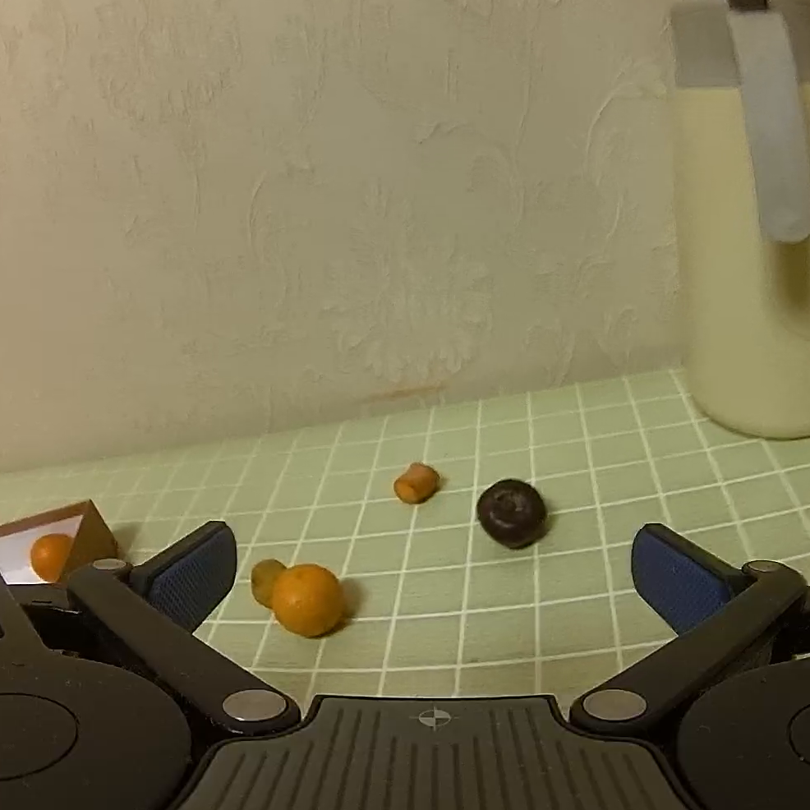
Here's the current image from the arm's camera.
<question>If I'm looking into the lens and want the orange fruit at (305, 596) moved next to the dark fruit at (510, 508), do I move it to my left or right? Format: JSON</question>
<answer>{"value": "left"}</answer>
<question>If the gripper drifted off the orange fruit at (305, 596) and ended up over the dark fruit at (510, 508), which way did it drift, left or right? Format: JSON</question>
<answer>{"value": "right"}</answer>
